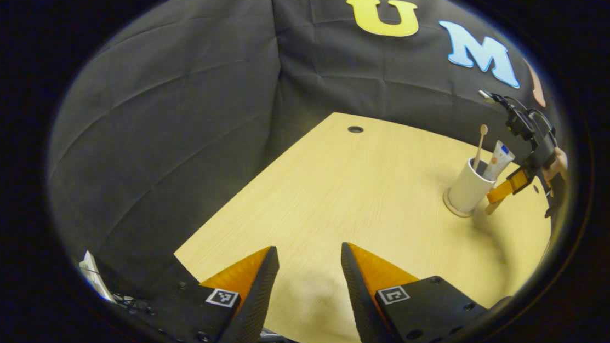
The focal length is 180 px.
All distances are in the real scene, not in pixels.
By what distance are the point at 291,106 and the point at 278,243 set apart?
94.8 centimetres

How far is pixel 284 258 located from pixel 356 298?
0.219 meters

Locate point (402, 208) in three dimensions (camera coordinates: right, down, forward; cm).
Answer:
(21.1, 9.1, 33.0)

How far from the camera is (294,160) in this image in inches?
19.64

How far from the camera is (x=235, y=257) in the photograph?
26.3cm

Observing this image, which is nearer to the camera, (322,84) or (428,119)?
(428,119)

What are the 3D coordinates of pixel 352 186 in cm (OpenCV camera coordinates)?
(11.2, 3.9, 40.2)

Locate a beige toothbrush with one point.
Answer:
[480, 144]

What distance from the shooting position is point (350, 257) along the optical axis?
0.381 feet

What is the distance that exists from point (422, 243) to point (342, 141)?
0.433m

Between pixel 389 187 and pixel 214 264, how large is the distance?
0.428m

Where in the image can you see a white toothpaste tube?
[500, 159]

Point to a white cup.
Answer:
(469, 189)

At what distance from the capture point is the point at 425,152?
1.611 feet

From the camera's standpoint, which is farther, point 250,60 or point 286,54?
point 286,54

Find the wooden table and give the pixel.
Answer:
(340, 193)

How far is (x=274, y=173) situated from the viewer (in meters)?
0.455

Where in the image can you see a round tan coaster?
[451, 209]

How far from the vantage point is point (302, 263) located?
0.256 meters

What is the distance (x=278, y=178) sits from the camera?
0.438 metres

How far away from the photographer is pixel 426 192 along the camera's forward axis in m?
0.356
